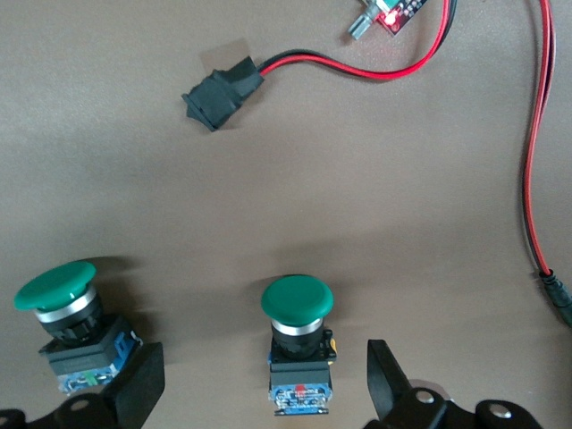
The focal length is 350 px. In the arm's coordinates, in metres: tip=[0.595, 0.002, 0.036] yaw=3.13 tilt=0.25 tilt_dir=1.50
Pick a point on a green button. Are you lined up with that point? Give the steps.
Green button: at (297, 299)
Where the gripper would land: (269, 324)
Error right in the image ≈ 0.014 m
Error up in the image ≈ 0.012 m
Image right, in the arm's axes = (cos(yaw), sin(yaw)) = (cos(3.13), sin(3.13)) = (-1.000, 0.012)
Image up, in the arm's axes = (-sin(yaw), cos(yaw)) = (-0.012, -1.000)
Move = error right · image right + error up · image up = 0.014 · (-1.000, 0.012) + 0.012 · (-0.012, -1.000) = (-0.014, -0.012) m
Goal = tip + move = (0.595, 0.002) + (-0.014, -0.012) = (0.581, -0.010) m
Length of the move = √((-0.014)² + (-0.012)²) = 0.018 m
Lined up (within 0.02 m)? 0.018 < 0.02, so yes
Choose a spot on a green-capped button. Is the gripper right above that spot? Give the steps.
Green-capped button: at (56, 288)
Where the gripper would land: (269, 324)
Error right in the image ≈ -0.109 m
Error up in the image ≈ 0.024 m
Image right, in the arm's axes = (cos(yaw), sin(yaw)) = (cos(3.13), sin(3.13)) = (-1.000, 0.012)
Image up, in the arm's axes = (-sin(yaw), cos(yaw)) = (-0.012, -1.000)
Move = error right · image right + error up · image up = -0.109 · (-1.000, 0.012) + 0.024 · (-0.012, -1.000) = (0.109, -0.025) m
Goal = tip + move = (0.595, 0.002) + (0.109, -0.025) = (0.704, -0.023) m
Length of the move = √(0.109² + (-0.025)²) = 0.112 m
Lined up (within 0.02 m)? 0.112 ≥ 0.02, so no
